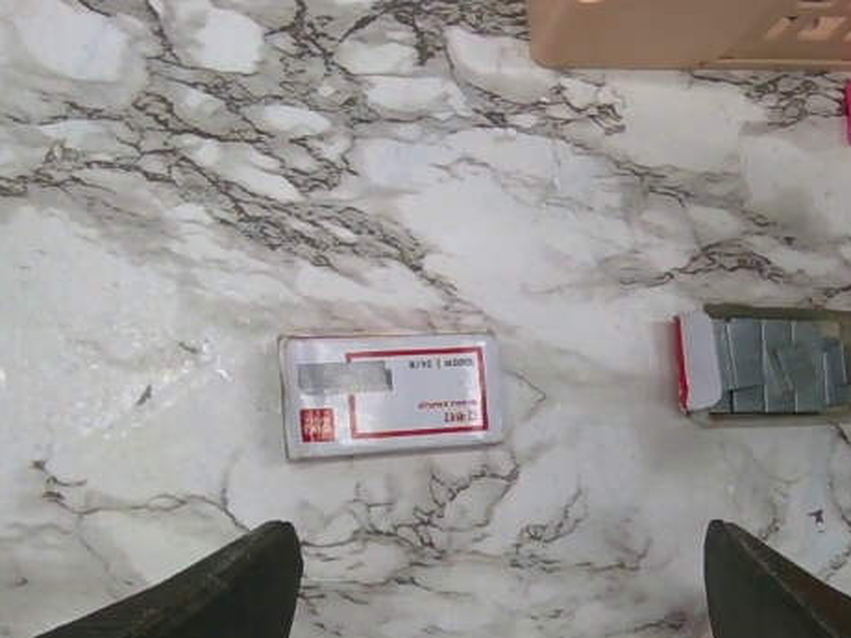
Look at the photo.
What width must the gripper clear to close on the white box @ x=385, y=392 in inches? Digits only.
1.4
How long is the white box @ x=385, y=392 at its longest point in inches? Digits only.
2.6
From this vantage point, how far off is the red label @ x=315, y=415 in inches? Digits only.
9.6
